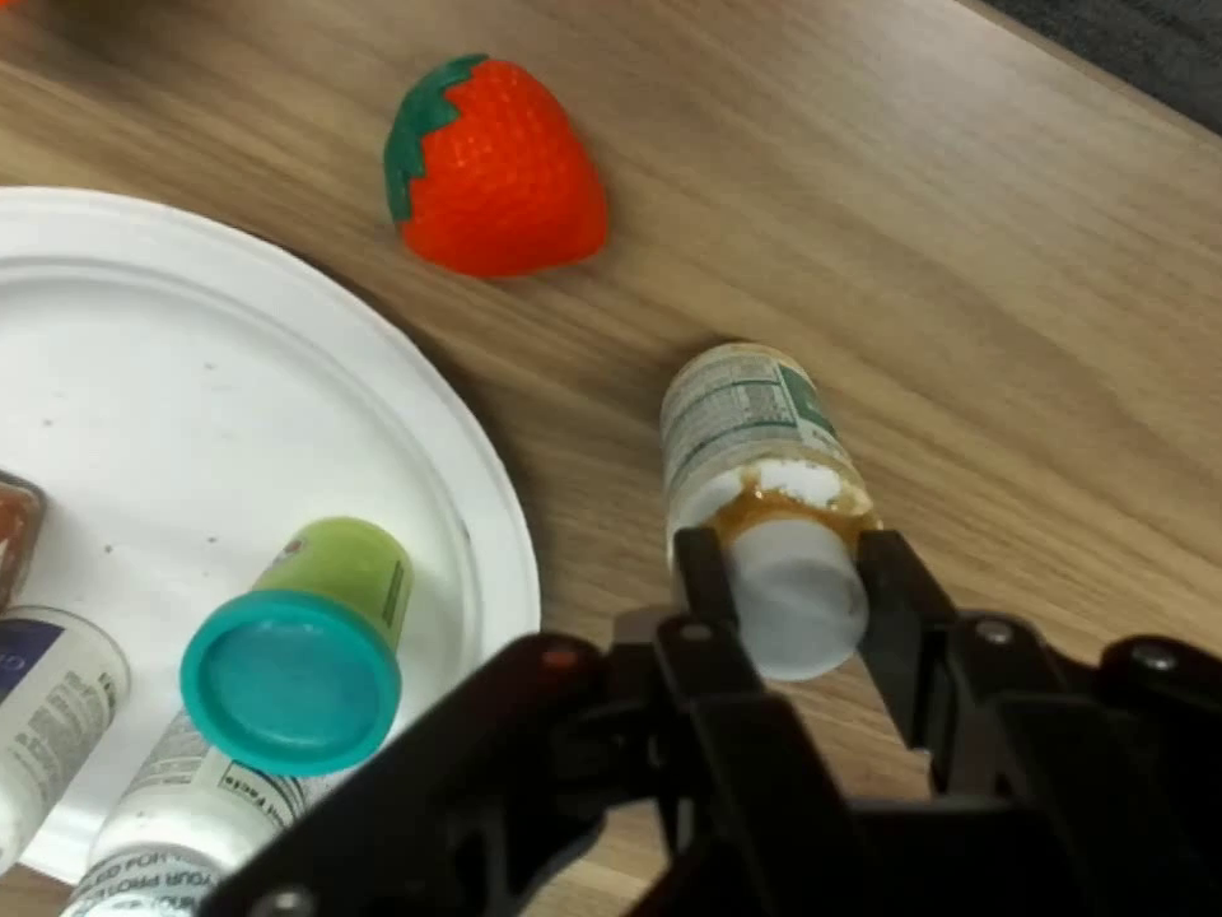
To grasp the strawberry at x=502, y=172, what opening width is needed? No need to be exact. Tell me briefly.
Answer: 4 cm or so.
Which is farther out, the tray at x=185, y=333 or the strawberry at x=502, y=172? Tell me briefly.
Answer: The tray.
